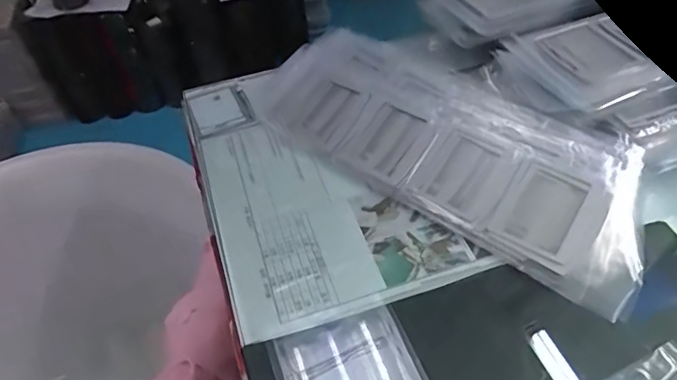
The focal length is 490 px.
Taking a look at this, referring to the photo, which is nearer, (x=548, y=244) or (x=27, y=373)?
(x=548, y=244)

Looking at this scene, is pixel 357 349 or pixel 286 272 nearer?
pixel 357 349

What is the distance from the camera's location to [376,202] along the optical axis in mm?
403

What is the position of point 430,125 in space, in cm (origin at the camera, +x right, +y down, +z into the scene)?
(7.7, -5.5, 41.8)

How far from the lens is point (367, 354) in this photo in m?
0.321

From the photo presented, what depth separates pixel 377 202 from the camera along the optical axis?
15.86 inches

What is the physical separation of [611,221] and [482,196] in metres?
0.089

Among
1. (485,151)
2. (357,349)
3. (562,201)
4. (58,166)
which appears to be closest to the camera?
(357,349)

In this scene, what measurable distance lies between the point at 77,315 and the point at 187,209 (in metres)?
0.246

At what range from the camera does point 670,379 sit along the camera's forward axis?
293 millimetres

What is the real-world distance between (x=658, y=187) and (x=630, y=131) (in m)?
0.050

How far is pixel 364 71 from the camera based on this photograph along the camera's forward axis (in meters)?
0.477

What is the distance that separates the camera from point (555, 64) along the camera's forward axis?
41.2cm

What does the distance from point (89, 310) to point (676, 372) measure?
0.796 m

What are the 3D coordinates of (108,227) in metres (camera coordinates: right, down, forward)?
(-0.353, 0.057, 0.756)

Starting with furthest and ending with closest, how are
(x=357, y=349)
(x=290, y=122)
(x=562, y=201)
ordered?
(x=290, y=122)
(x=562, y=201)
(x=357, y=349)

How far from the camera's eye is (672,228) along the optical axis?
375mm

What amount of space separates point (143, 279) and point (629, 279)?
71.9cm

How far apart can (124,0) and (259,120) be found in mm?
1789

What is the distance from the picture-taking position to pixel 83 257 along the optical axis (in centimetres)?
75.8

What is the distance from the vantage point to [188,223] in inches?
32.27

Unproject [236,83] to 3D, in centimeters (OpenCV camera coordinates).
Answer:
(-10.8, -11.2, 51.9)

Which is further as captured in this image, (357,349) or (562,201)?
(562,201)
